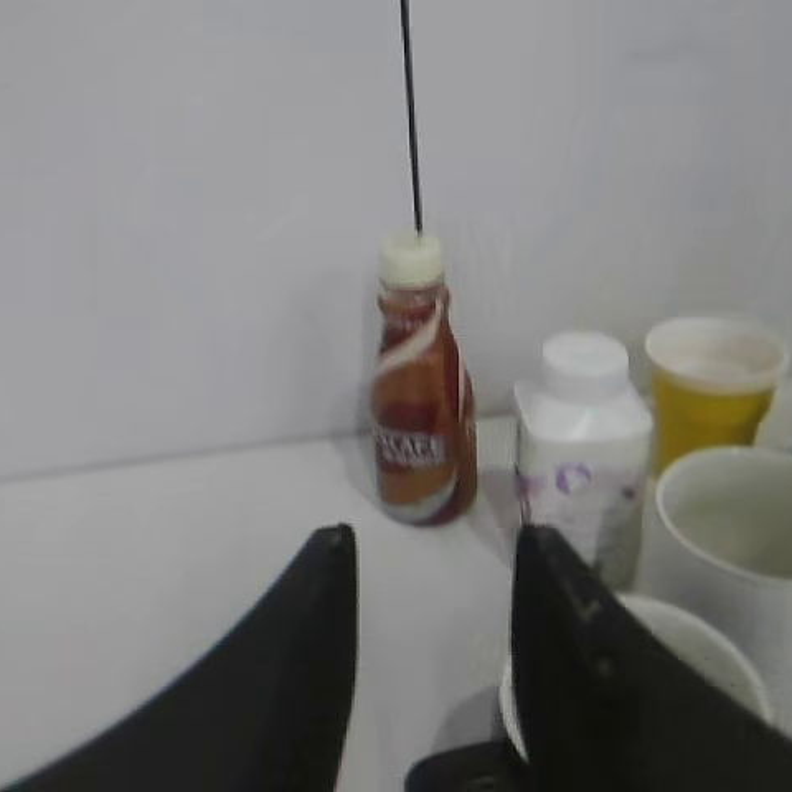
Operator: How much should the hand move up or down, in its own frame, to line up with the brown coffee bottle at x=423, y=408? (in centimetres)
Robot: 9.5 cm down
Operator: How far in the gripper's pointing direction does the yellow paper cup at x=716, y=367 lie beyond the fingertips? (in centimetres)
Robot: 31.9 cm
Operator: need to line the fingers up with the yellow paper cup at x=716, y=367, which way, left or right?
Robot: right
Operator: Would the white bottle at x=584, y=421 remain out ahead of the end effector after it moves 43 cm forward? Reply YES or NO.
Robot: NO
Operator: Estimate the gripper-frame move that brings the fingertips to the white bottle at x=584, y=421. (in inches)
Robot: 2.8 in to the right, 3.1 in down, 8.9 in forward
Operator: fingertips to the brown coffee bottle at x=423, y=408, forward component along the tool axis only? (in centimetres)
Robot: 27.7 cm
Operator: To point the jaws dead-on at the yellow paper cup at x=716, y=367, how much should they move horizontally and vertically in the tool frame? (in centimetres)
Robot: 16.2 cm to the right, 8.8 cm down
